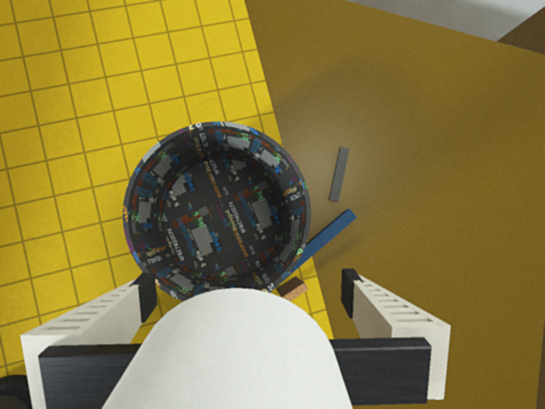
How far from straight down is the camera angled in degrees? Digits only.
8
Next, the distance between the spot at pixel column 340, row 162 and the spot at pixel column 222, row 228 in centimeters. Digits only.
18.8
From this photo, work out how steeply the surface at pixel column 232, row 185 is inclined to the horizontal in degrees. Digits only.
0
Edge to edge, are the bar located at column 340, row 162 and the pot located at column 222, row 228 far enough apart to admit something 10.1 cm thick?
no
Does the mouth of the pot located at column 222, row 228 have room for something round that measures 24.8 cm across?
no
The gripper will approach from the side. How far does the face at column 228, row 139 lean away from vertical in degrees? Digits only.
3
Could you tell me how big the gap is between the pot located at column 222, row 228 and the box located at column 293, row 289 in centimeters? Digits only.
3.0
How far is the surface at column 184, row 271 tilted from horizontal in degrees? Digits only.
84
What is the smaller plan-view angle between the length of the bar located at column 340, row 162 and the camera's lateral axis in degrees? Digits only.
77
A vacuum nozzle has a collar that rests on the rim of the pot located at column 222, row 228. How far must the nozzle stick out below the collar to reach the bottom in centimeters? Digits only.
11.6
